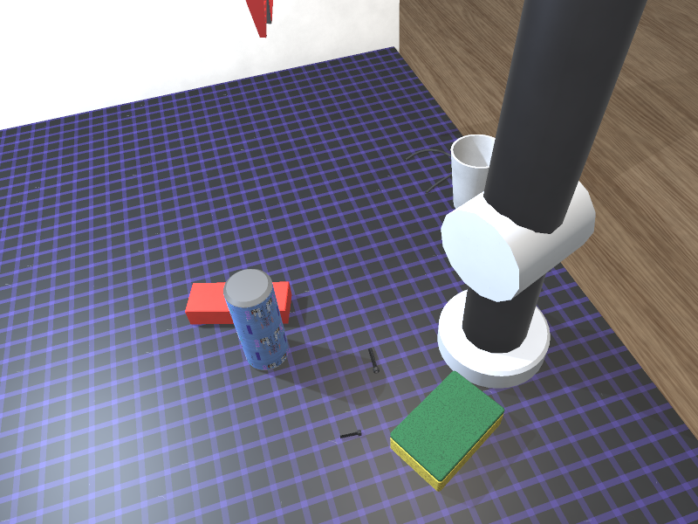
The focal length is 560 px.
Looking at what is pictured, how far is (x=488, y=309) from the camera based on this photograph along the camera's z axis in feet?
1.94

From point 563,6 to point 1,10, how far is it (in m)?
0.95

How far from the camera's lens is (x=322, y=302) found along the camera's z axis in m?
0.75

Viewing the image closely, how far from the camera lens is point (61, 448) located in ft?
2.08

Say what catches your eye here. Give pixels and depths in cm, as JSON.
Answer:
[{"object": "cup", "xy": [467, 175], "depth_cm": 77.8}, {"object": "can", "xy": [256, 318], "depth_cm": 60.4}, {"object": "sponge", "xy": [446, 430], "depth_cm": 58.6}]

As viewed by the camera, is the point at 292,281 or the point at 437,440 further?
the point at 292,281

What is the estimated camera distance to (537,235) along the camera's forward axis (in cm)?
49.4

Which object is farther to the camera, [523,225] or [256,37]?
[256,37]

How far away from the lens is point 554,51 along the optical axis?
1.213 ft

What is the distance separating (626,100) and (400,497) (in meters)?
2.56

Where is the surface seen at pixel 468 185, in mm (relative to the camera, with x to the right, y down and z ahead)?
(169, -107, 793)

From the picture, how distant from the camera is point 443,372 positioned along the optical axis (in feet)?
2.19

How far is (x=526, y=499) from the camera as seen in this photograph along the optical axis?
1.864 feet

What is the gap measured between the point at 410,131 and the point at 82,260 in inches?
22.53

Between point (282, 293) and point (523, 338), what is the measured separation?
30.1 cm

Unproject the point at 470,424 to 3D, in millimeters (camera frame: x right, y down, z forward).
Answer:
(127, 170, 588)

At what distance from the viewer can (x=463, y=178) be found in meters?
0.79

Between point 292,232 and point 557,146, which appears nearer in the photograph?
point 557,146
